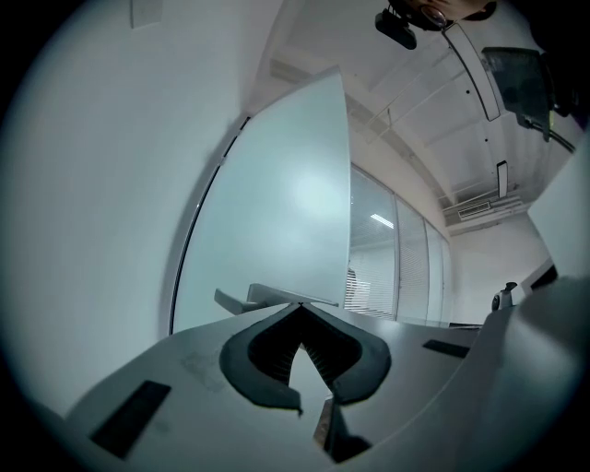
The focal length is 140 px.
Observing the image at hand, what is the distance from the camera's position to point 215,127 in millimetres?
648

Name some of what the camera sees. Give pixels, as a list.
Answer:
- handle (268, 298)

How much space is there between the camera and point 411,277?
1453 mm

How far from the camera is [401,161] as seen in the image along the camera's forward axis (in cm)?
207.4

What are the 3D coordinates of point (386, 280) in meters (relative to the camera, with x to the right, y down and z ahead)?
(0.921, 0.469, 1.251)

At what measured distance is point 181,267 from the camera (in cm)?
65.0

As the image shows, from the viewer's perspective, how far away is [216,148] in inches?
31.27

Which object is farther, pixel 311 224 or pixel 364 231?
pixel 364 231

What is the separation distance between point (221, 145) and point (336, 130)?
3.116 feet

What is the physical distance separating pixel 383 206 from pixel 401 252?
59.0 centimetres

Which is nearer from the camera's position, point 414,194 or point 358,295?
point 358,295

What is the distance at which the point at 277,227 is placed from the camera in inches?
10.09

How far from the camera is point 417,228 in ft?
5.854

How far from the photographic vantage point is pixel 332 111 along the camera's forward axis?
31.2cm

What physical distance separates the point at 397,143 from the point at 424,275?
2.293 metres

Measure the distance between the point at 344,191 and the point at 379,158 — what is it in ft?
7.079

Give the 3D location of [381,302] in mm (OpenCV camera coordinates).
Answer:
(825, 666, 1167)

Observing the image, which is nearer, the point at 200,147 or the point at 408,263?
the point at 200,147
